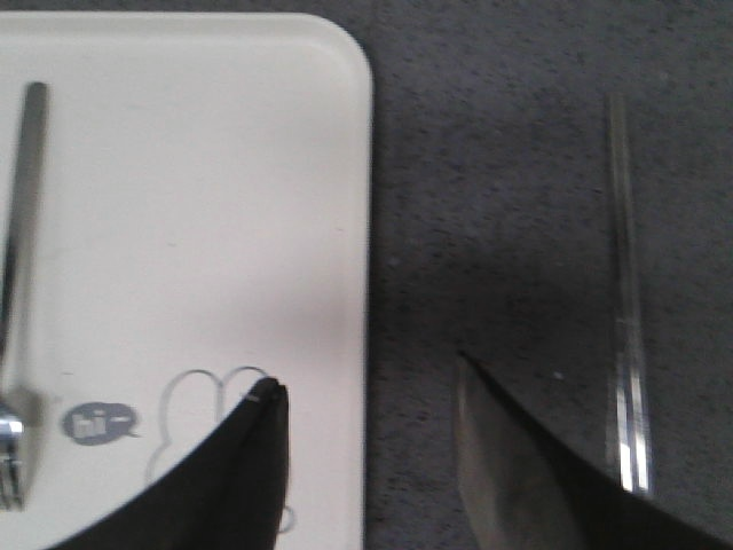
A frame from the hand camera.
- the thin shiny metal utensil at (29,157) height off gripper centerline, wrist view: 2.6 cm up
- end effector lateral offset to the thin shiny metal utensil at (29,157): 15.1 cm left
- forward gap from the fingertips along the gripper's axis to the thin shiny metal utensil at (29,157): 15.1 cm
